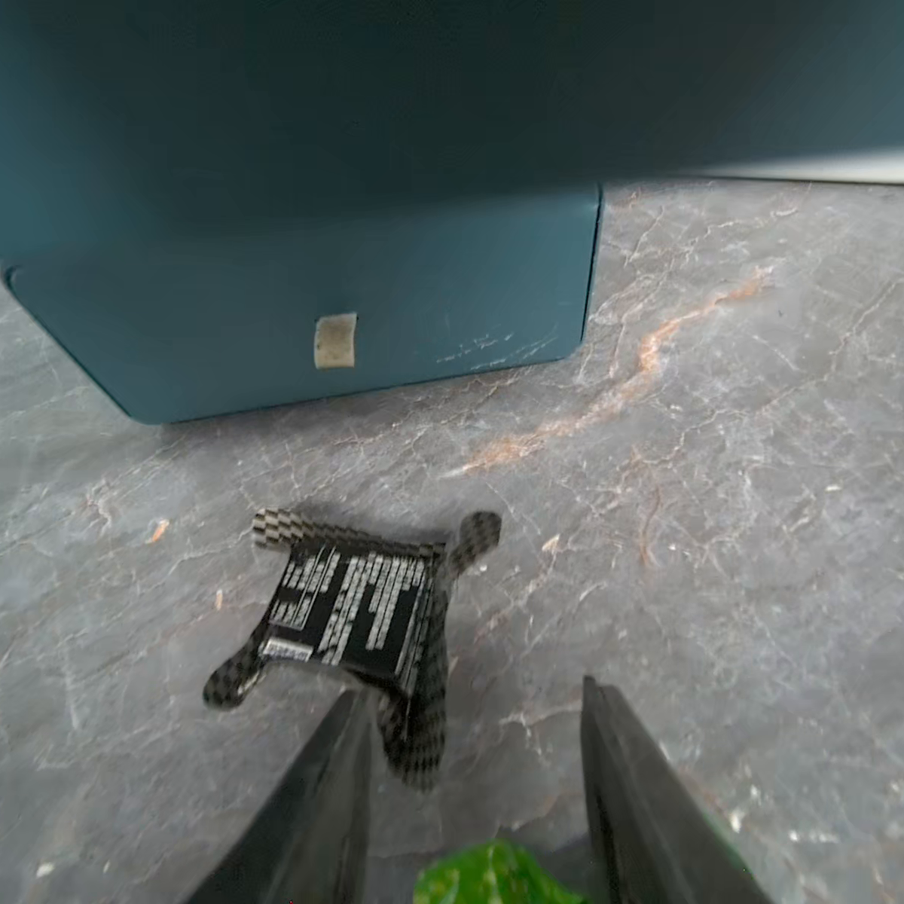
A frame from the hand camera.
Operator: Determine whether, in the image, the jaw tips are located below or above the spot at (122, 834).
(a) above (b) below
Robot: (a) above
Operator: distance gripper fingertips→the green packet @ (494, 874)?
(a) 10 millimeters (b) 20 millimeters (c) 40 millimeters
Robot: (c) 40 millimeters
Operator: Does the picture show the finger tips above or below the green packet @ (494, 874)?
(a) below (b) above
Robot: (b) above
